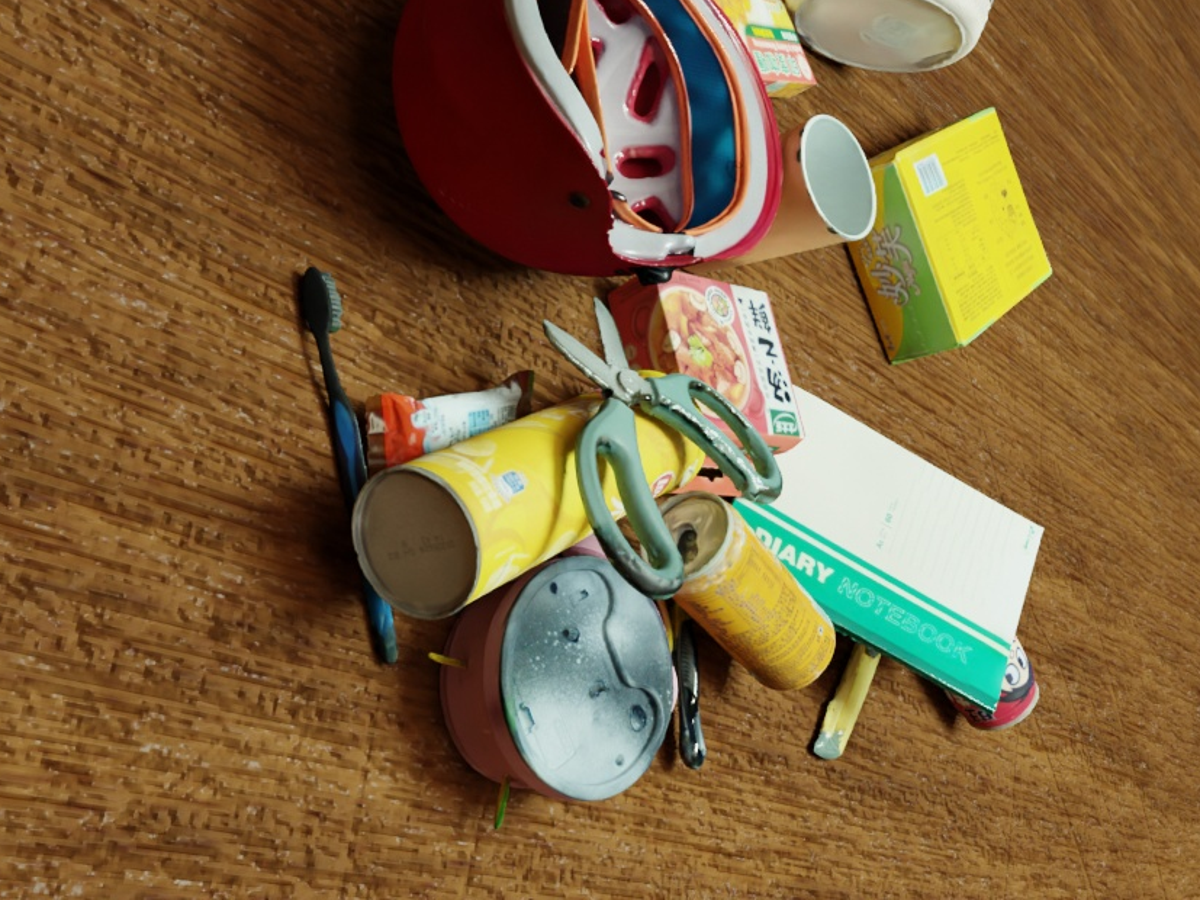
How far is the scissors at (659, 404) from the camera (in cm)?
65.7
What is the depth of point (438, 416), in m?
0.65
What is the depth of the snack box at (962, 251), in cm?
108.7
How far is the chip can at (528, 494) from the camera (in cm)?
65.9
